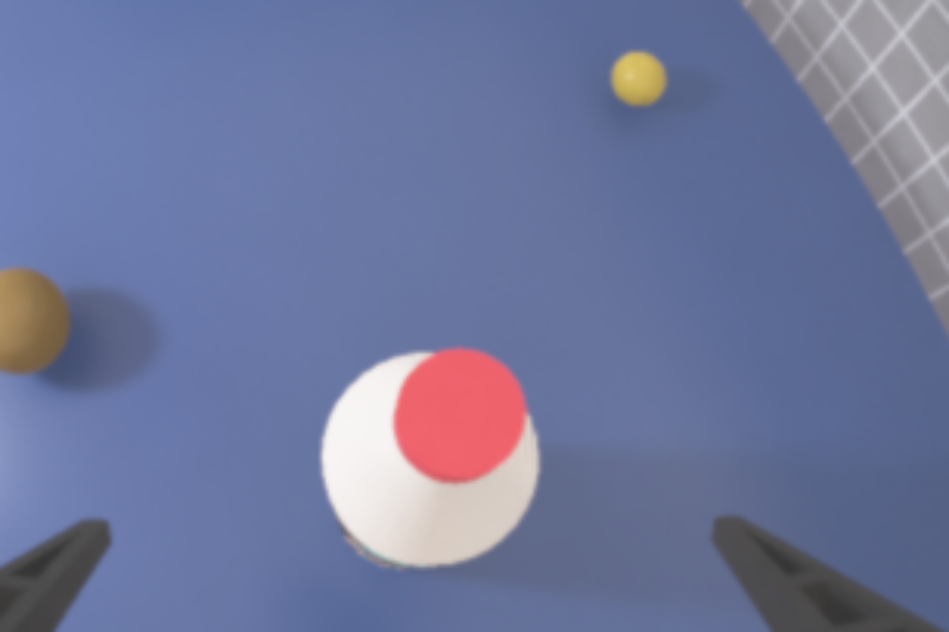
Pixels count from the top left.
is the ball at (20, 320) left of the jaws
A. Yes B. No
A
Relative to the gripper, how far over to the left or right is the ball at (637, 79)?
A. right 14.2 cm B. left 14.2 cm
A
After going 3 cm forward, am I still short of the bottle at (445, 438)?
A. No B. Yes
B
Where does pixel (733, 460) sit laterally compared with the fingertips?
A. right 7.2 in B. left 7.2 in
A
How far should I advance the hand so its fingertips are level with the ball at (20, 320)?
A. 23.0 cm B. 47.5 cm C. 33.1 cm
A
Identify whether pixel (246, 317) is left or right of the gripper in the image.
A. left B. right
A
